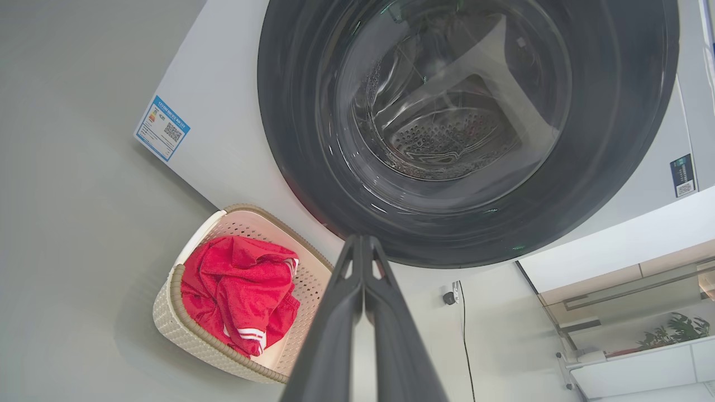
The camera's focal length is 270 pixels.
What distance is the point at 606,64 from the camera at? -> 27.1 cm
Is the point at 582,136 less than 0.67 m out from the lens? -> yes
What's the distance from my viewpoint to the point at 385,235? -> 42.1 cm
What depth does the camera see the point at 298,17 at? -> 29.1 cm
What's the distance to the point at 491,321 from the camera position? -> 155.0 cm
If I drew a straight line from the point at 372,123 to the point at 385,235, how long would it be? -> 17.3 cm
